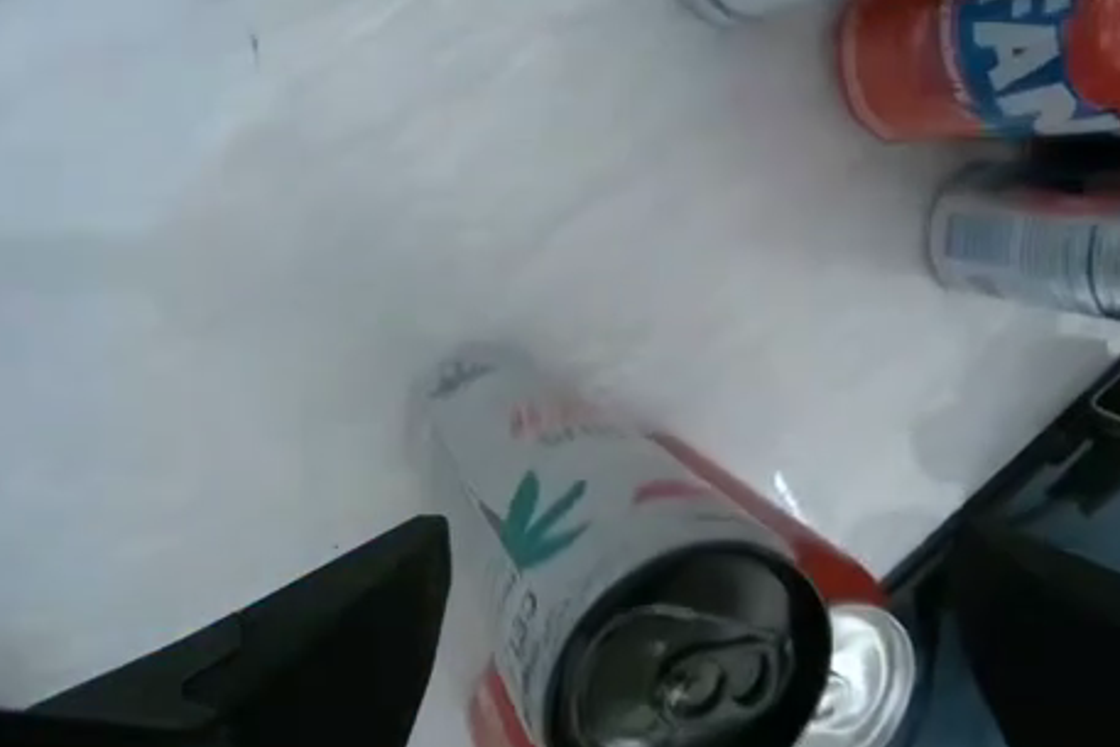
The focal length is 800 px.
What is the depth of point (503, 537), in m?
0.157
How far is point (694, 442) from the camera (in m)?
0.305
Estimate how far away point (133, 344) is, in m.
0.223
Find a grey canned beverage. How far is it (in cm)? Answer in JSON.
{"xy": [658, 623], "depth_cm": 13.2}
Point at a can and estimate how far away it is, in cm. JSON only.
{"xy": [1067, 47], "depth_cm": 19.7}
